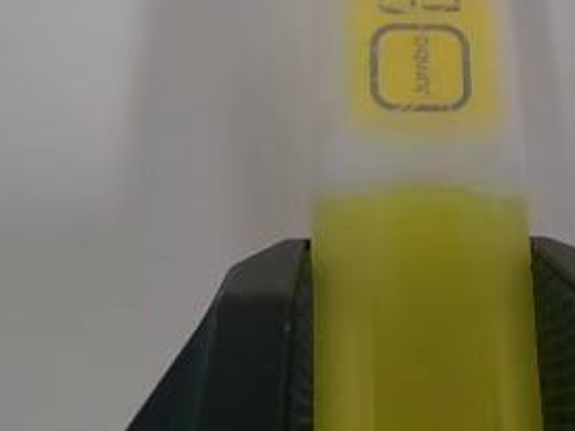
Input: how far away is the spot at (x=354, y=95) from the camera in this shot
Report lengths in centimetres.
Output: approx. 9.5 cm
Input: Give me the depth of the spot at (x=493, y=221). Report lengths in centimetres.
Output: approx. 9.0 cm
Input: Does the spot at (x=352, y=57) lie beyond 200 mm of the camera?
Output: no
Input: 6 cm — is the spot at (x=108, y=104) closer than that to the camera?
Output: no
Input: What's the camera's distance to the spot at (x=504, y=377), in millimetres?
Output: approx. 86 mm
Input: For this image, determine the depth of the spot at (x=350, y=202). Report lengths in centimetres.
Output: approx. 9.2 cm
